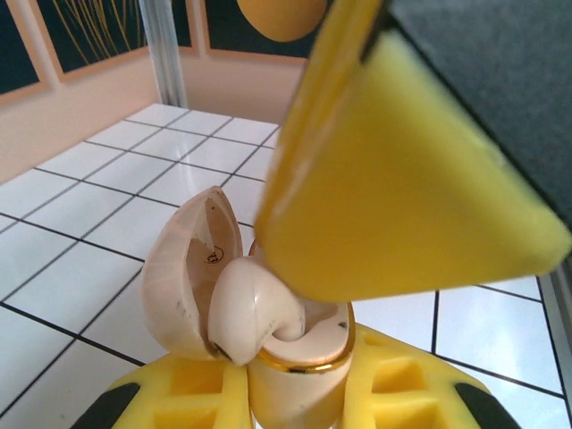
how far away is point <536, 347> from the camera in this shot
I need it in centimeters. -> I'd estimate 31.1 cm.
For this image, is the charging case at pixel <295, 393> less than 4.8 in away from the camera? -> Yes.
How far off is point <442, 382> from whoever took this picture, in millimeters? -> 62 mm or so.
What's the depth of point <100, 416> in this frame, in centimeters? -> About 5.6 cm.
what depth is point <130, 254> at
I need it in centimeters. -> It's 40.0 cm away.
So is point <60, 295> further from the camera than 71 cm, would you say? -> No.
